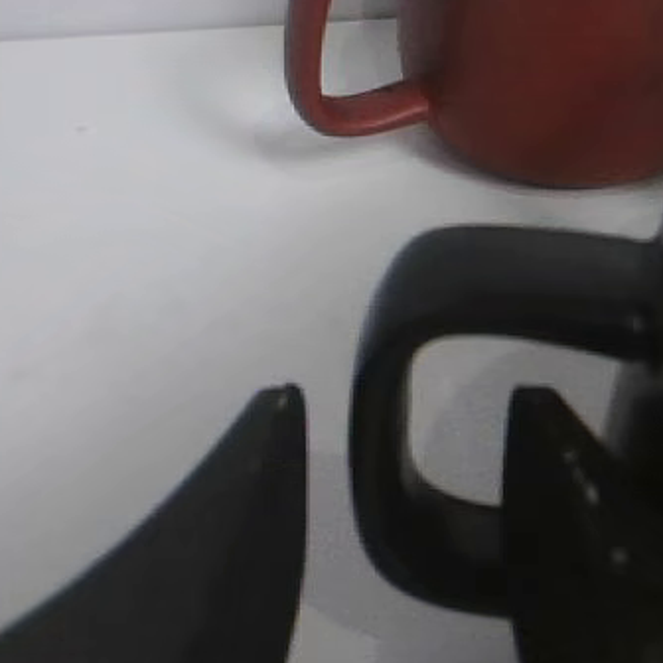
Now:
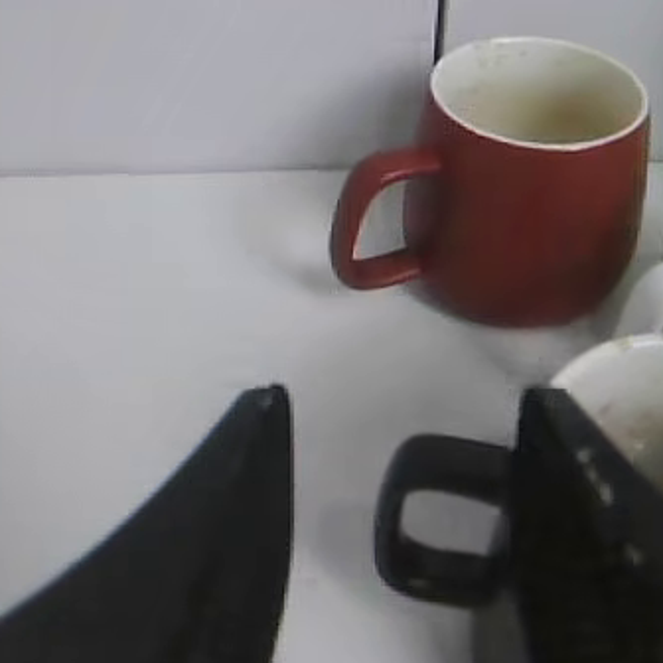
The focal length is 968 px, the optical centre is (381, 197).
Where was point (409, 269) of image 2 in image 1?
[412, 105]
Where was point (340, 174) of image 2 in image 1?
hidden
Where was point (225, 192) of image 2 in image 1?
[153, 53]
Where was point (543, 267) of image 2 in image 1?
[623, 67]
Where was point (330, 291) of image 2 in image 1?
[298, 156]
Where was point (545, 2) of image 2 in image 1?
out of view
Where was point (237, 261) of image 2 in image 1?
[162, 129]
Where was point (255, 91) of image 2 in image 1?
out of view
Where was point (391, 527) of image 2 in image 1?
[384, 449]
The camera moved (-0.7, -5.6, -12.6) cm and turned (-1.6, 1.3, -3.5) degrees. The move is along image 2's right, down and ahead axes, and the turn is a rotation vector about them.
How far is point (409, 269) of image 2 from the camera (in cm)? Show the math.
In image 1: (412, 105)
Lens distortion: small
Corrected for the turn = (412, 105) rotated by (1.6, -1.3, 3.5) degrees = (396, 79)
Disparity in y = 79 - 269 = -190 px
Pixels from centre = 79 - 197 = -118 px
Depth = (focal length * move down - pixels from centre * move ahead) / disparity = (968 * (-5.6) - (-118) * (-12.6)) / (-190) = (-5420.8 - 1486.8) / (-190) = -6907.6 / (-190) = 36.4 cm
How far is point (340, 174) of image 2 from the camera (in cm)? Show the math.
In image 1: hidden, so can't triangulate
Estimated depth ~ 44.2 cm
